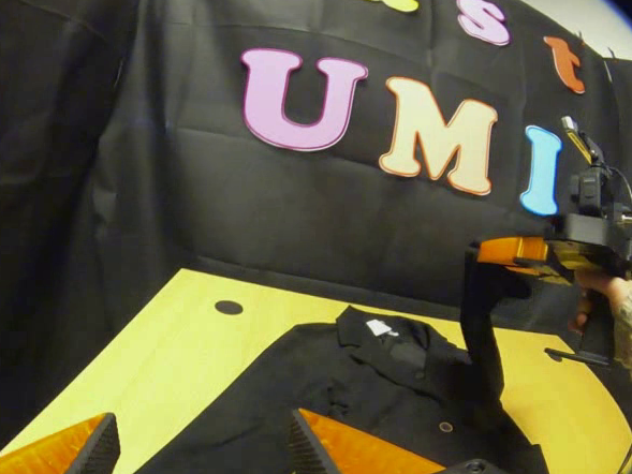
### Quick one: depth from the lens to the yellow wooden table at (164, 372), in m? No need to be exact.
0.34

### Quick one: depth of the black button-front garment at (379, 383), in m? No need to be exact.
0.43

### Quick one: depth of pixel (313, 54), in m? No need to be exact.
0.75

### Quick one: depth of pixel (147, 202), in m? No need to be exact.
0.76

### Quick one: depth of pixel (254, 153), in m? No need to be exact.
0.78

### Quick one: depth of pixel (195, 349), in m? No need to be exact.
0.40

